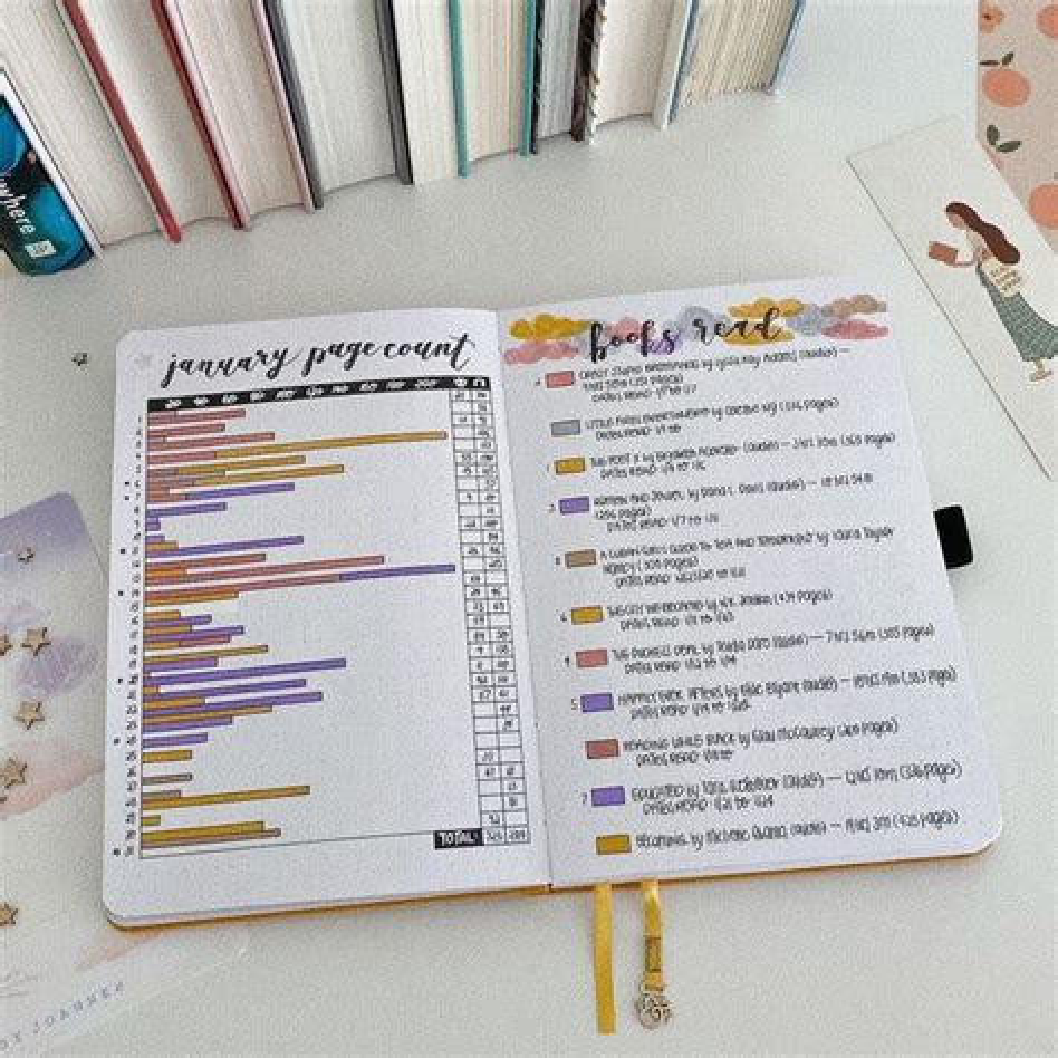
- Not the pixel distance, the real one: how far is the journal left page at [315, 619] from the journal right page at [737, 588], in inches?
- about 5.6 in
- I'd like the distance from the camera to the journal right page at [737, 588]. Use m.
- about 0.648 m
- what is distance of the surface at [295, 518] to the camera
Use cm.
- about 65.3 cm
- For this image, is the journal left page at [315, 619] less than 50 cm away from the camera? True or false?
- false
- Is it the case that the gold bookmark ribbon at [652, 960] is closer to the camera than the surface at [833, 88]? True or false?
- true
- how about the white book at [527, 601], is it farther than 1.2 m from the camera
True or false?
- false
